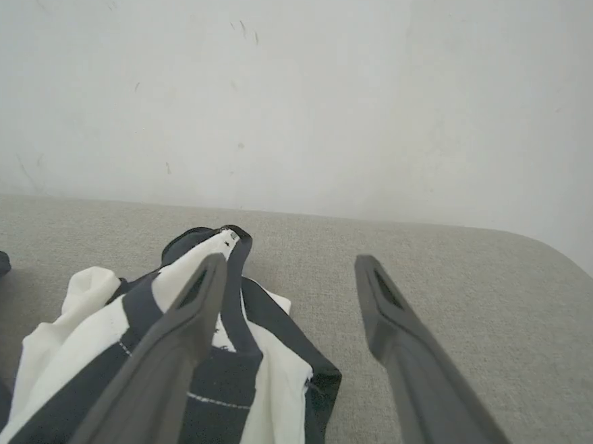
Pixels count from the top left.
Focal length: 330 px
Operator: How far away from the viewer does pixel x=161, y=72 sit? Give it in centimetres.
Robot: It's about 47.5 centimetres away.
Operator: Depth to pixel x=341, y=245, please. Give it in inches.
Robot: About 14.2 inches from the camera.
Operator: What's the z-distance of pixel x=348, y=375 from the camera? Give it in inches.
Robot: Close to 8.4 inches.
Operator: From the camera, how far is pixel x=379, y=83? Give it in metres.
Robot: Approximately 0.472 metres.
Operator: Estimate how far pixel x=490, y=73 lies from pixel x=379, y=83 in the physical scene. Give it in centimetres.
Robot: roughly 15.3 centimetres
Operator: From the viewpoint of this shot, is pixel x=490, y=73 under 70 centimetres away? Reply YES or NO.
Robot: YES
